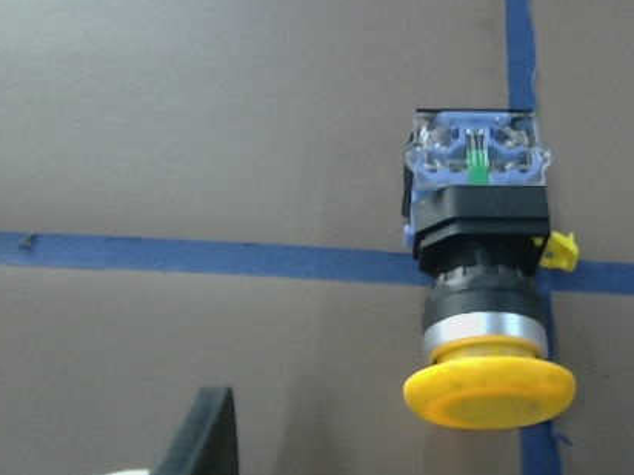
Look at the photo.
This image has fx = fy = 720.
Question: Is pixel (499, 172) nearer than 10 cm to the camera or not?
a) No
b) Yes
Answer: a) No

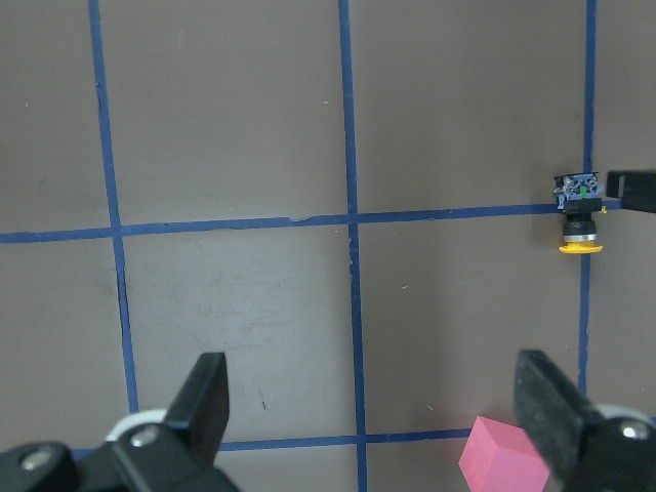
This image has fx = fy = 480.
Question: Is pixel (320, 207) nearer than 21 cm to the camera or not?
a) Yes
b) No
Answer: b) No

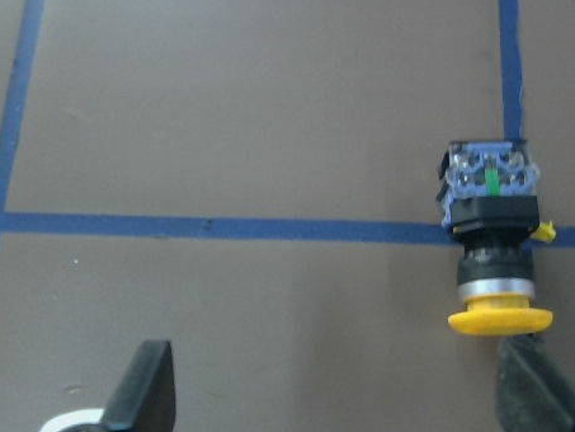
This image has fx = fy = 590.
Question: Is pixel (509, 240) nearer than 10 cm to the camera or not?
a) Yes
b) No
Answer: b) No

